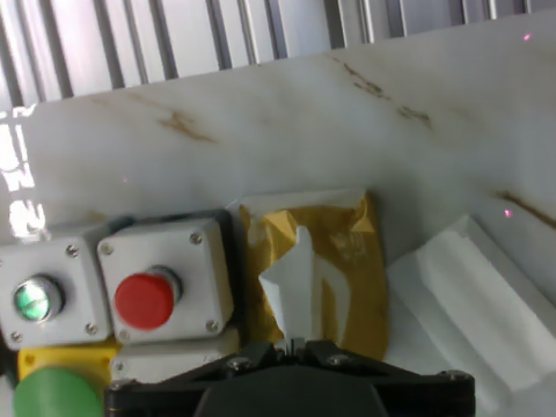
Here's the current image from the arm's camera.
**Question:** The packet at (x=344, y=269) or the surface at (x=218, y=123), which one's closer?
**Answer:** the packet at (x=344, y=269)

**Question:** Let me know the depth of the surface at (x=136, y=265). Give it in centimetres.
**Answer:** Close to 33.0 centimetres.

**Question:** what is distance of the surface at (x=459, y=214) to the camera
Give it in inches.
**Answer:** 14.3 inches or so.

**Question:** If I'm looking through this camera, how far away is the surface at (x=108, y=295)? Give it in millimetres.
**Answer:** About 339 millimetres from the camera.

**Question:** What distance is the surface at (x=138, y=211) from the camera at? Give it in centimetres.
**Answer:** Depth: 39.5 centimetres.

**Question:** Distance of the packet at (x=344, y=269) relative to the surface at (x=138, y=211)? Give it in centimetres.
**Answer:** About 16.5 centimetres, straight-line.

